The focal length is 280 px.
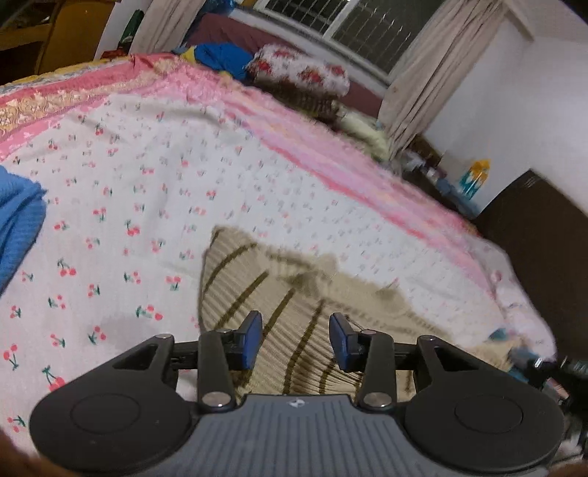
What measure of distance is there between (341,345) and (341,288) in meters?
0.200

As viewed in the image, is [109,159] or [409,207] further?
[409,207]

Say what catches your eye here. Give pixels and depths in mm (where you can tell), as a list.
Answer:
- bed (154,205): 242 mm
- beige sweater (257,293): 199 mm
- blue cloth (18,224)

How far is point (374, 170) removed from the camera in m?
0.933

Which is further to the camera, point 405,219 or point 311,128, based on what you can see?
point 311,128

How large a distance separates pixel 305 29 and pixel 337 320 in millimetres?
2349

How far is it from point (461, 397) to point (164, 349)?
0.301 ft

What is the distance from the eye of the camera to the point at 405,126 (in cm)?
185.7

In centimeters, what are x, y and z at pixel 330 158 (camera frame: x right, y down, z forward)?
(9.2, -26.9, 72.4)

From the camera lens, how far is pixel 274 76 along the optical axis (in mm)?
1294

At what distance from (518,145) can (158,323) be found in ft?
7.085

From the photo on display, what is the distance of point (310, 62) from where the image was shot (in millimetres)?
1320

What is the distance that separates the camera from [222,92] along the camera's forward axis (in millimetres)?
709

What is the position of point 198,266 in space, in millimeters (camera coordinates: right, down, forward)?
(-85, 9, 227)

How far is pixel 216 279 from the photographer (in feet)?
0.652

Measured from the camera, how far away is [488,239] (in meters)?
1.294

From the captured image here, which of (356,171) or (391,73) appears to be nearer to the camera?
(356,171)

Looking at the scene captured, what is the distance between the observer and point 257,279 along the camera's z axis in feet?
0.684
